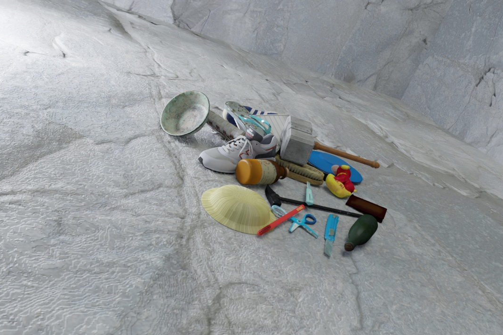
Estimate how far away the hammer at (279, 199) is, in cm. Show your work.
Edge pixels: (265, 187), (359, 217)
Physical size across the line of sight: about 26.8 cm
Apparent size = sqrt((359 - 265)^2 + (217 - 187)^2) = 99 px
Focal length: about 430 px
Depth = focal length * physical size / apparent size = 430 * 26.8 / 99 = 116.4 cm
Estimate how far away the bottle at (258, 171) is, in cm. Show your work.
Edge pixels: (235, 171), (288, 171)
Physical size across the line of sight: about 14.3 cm
Apparent size = 288 - 235 = 53 px
Depth = focal length * physical size / apparent size = 430 * 14.3 / 53 = 116.0 cm
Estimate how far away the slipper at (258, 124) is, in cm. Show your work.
Edge pixels: (222, 114), (276, 114)
Physical size across the line of sight: about 16.9 cm
Apparent size = 276 - 222 = 54 px
Depth = focal length * physical size / apparent size = 430 * 16.9 / 54 = 134.6 cm
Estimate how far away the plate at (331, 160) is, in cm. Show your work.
Edge pixels: (308, 158), (362, 178)
Physical size across the line of sight: about 20.1 cm
Apparent size = sqrt((362 - 308)^2 + (178 - 158)^2) = 58 px
Depth = focal length * physical size / apparent size = 430 * 20.1 / 58 = 149.0 cm
